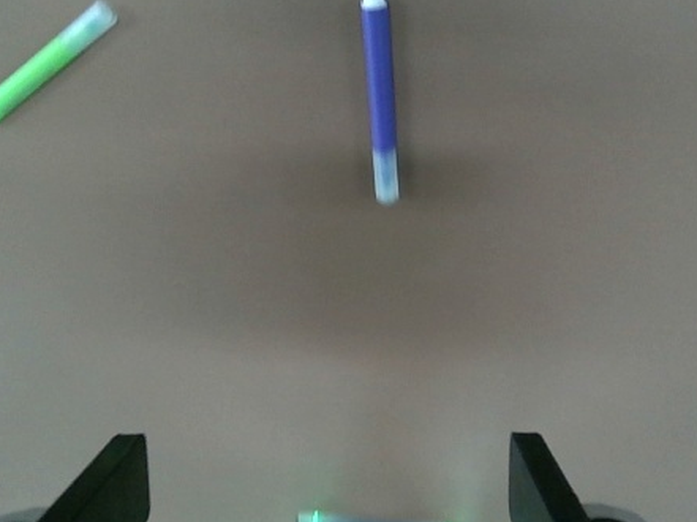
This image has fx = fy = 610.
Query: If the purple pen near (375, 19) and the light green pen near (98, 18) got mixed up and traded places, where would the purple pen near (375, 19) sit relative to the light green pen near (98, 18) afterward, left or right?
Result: Left.
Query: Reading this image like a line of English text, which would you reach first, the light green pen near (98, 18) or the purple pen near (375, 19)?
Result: The light green pen.
